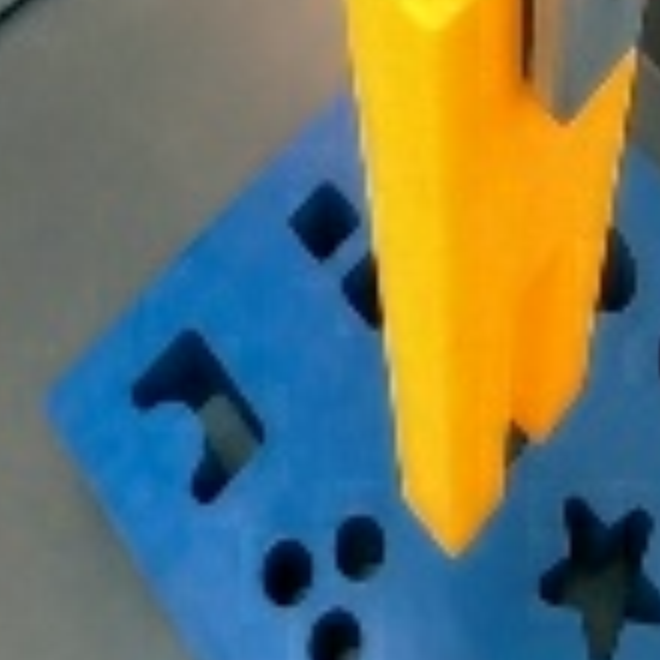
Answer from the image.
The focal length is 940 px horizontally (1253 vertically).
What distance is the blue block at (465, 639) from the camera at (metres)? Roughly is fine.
Maybe 0.33 m.
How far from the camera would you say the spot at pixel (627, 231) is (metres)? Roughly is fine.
Maybe 0.37 m.
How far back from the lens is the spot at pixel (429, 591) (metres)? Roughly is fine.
I'd say 0.34 m.
